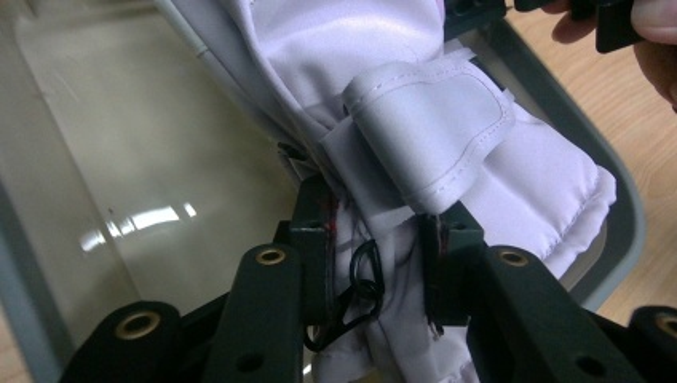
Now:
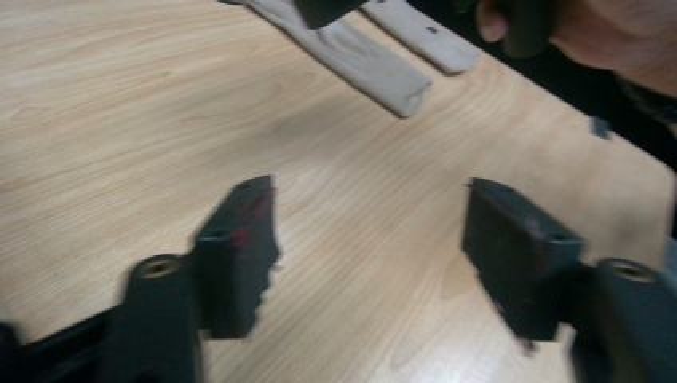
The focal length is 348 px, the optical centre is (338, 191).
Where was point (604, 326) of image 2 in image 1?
on the gripper
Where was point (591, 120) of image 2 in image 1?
out of view
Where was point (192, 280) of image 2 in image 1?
on the gripper
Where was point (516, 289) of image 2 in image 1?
on the gripper
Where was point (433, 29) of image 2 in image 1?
out of view
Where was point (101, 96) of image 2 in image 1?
out of view
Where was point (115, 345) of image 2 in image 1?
on the gripper
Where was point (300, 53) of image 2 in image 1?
out of view
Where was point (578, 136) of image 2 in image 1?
out of view
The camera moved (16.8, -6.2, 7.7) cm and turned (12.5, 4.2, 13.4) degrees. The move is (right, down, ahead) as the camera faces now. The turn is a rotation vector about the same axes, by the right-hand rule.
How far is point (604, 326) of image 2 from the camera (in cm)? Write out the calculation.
In image 1: it moves with the camera, so can't triangulate
Depth ~ 5.8 cm
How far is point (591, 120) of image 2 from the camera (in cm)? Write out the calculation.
In image 1: out of view, so can't triangulate
Depth ~ 43.4 cm
